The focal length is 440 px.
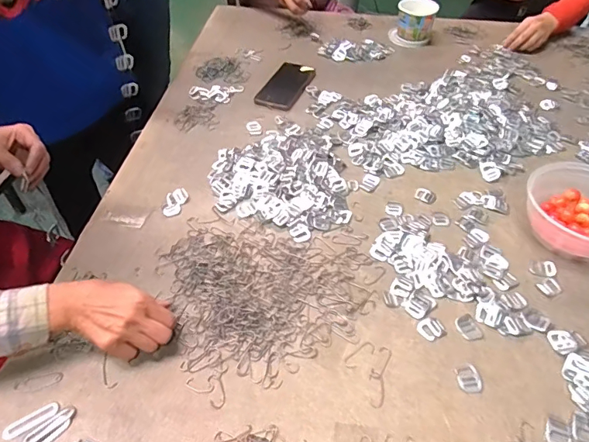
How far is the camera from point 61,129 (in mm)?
973

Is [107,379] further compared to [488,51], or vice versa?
[488,51]

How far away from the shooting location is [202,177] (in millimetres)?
751

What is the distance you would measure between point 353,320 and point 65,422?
0.346 metres

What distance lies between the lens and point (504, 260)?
62.6cm

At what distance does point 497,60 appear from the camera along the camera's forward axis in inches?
41.62

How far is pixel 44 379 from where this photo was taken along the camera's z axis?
0.507m

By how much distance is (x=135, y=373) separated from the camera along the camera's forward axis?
515mm

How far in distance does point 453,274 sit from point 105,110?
83.9 cm

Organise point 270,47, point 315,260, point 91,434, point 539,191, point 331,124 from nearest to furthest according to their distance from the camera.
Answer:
1. point 91,434
2. point 315,260
3. point 539,191
4. point 331,124
5. point 270,47

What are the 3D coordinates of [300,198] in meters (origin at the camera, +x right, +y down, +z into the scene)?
(0.009, -0.036, 0.703)

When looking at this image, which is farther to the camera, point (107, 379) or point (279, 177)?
point (279, 177)

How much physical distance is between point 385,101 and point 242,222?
0.441 metres

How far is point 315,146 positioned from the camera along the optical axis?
2.619 ft

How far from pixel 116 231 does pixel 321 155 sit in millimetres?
360

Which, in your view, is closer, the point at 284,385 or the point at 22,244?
the point at 284,385

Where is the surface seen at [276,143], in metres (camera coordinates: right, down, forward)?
(-0.033, -0.139, 0.795)

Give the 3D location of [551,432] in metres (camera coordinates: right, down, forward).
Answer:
(0.276, 0.227, 0.473)

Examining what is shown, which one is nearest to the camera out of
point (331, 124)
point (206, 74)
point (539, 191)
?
point (539, 191)

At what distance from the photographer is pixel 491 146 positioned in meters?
0.807

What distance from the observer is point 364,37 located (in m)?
1.153

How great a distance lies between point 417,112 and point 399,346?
0.519 m

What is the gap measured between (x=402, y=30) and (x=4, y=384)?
107.7 centimetres
